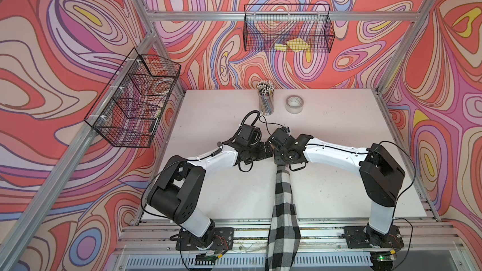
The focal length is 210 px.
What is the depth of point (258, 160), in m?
0.826
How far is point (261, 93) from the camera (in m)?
0.999
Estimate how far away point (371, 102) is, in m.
1.178
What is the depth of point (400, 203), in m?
0.827
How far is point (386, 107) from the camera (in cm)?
120.9
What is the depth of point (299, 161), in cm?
65.5
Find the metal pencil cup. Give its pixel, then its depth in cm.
(265, 88), 98.5 cm
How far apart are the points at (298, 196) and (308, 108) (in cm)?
47.8
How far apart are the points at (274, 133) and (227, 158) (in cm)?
17.6
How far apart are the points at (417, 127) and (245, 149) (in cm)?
80.7
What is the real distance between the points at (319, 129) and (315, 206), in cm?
37.5
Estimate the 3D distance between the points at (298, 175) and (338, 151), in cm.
39.9
